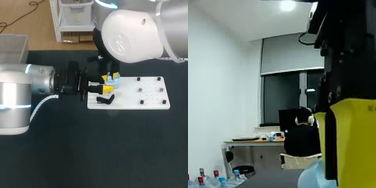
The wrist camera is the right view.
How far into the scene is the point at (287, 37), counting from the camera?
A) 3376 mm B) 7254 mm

A

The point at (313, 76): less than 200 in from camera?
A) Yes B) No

A

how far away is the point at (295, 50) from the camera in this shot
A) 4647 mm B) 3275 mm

B

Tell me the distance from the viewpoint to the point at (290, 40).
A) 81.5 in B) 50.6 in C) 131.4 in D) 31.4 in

C

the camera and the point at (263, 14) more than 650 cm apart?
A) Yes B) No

B

